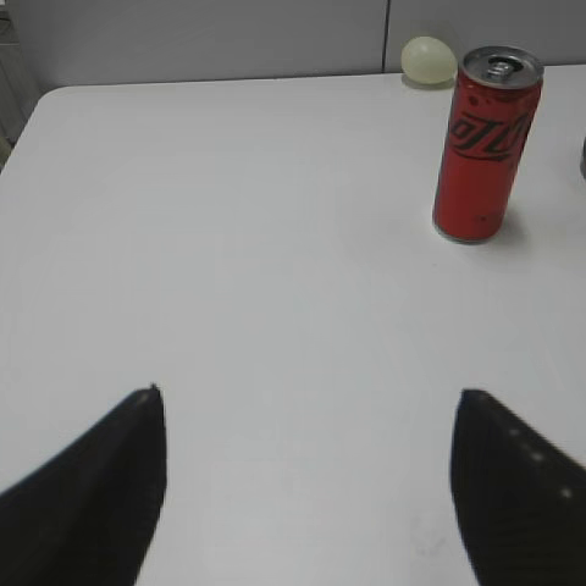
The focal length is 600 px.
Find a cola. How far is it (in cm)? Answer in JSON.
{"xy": [487, 144], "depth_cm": 39.4}
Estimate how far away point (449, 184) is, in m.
0.437
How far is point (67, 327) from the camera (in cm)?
41.5
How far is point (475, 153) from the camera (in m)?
0.402
